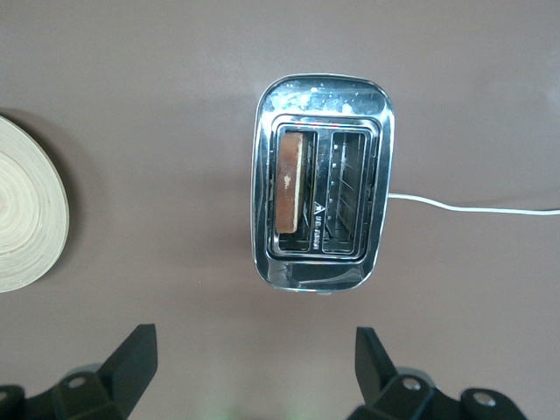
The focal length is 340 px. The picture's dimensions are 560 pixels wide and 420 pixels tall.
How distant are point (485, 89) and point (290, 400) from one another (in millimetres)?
659

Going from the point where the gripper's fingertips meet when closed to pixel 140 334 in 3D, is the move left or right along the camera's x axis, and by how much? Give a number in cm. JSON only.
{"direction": "left", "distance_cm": 4.7}

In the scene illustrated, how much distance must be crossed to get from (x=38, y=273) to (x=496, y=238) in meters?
0.790

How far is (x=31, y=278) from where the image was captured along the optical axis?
0.566m

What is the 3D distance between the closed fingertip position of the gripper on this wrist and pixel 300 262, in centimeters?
23.9

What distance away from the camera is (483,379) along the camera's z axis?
2.184ft

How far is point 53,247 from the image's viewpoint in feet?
1.810

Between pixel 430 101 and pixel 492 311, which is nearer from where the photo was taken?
pixel 430 101

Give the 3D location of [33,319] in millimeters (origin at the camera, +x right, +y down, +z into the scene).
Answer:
(-456, 199, 616)

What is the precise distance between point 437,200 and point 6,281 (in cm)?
74.7

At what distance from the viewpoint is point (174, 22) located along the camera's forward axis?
49.9cm

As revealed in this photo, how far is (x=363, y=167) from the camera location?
0.380 metres

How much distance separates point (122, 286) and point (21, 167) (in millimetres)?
252

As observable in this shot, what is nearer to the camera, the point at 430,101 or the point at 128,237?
the point at 430,101

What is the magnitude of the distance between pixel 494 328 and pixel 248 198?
1.723 ft

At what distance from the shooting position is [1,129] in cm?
50.2

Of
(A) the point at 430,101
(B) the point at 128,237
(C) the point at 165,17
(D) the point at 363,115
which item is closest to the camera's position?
(D) the point at 363,115

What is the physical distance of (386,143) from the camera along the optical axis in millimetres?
370

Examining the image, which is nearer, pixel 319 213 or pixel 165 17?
pixel 319 213

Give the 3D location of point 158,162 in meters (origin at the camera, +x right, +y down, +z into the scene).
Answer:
(-0.200, -0.080, 0.549)

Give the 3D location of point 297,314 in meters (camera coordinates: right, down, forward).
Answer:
(0.027, 0.189, 0.621)

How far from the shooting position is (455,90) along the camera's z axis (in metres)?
0.529

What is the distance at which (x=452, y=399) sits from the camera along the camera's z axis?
0.347 ft

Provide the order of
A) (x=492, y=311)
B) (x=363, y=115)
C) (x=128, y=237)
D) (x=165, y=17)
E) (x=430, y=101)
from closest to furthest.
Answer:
1. (x=363, y=115)
2. (x=165, y=17)
3. (x=430, y=101)
4. (x=128, y=237)
5. (x=492, y=311)

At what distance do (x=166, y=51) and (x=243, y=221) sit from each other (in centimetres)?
29.0

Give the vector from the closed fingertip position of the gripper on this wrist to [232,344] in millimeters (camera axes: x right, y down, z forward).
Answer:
(-83, 190, 470)

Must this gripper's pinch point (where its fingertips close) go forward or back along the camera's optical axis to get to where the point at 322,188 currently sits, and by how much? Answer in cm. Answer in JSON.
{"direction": "forward", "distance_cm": 22.0}
